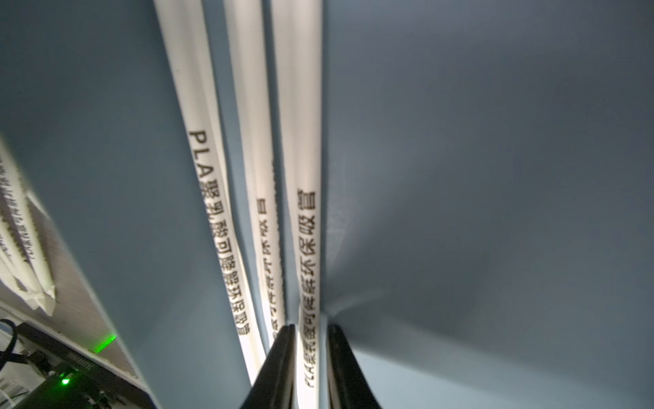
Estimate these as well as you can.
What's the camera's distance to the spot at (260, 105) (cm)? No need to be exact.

6

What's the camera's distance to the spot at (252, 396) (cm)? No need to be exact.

7

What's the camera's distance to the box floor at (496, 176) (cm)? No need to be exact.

5

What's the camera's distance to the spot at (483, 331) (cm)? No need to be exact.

7

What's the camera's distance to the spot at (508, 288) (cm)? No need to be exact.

7

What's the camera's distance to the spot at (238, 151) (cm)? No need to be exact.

7

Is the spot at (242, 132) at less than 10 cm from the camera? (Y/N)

Y

